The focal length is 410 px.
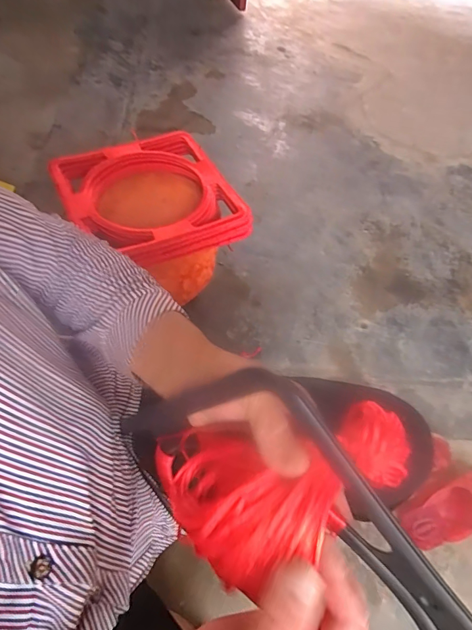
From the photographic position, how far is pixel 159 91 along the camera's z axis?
168.5 centimetres

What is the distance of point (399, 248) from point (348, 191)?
0.282 metres

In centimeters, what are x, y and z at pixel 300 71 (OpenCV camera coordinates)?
(29.8, -113.1, 188.5)

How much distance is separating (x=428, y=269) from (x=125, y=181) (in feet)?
2.877

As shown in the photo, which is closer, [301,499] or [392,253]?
[301,499]

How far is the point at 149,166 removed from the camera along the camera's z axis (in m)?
0.928

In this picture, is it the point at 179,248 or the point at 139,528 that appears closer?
the point at 139,528

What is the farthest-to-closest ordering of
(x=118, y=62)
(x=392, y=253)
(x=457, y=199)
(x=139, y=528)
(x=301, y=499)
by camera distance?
(x=118, y=62), (x=457, y=199), (x=392, y=253), (x=139, y=528), (x=301, y=499)

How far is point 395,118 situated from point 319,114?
0.301 metres

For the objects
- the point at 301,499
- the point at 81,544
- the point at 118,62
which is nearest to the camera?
the point at 301,499

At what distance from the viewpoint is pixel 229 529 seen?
0.752ft

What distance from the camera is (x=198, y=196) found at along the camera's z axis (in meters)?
0.916

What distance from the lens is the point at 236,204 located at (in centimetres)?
83.7

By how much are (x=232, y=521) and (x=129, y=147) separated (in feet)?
2.919

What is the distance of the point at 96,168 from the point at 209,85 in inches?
40.86

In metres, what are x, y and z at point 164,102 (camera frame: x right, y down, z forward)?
(-0.290, -0.856, 1.635)

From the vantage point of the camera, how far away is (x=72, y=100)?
146.7 cm

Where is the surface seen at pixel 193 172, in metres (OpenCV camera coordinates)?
(-0.096, -0.321, 0.915)

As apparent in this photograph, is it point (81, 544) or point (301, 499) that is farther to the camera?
point (81, 544)

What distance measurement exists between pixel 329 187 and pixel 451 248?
0.430m

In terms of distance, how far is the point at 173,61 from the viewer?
5.873 feet

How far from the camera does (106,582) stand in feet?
1.096

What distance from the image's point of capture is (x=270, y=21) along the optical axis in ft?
7.363
